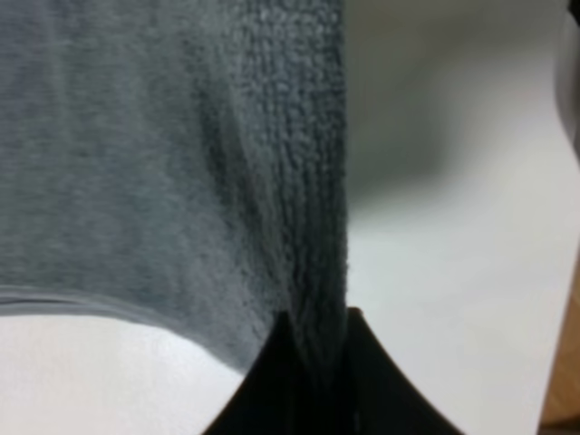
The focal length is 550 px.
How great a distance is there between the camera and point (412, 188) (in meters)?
0.218

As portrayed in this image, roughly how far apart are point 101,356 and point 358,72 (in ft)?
0.567

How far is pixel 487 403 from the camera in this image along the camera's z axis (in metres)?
0.243

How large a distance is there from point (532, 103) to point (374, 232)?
0.076 m

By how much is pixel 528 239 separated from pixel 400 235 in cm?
5.0

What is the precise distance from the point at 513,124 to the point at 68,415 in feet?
0.787

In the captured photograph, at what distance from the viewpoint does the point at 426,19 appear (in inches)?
7.99

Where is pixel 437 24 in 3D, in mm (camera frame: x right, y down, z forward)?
(54, -69, 203)

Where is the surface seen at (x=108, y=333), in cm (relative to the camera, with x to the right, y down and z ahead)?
(-8.2, 5.5, 25.4)

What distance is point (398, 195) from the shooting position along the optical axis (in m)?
0.220

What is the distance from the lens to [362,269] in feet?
0.771

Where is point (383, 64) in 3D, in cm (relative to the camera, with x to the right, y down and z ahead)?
(3.6, -5.6, 21.0)

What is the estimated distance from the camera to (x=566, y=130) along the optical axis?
0.207 m

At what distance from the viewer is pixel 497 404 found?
243 millimetres

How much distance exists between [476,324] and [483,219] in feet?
0.153

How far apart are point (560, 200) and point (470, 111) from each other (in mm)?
50

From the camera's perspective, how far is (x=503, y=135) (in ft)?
0.687

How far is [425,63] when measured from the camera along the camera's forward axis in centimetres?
20.7
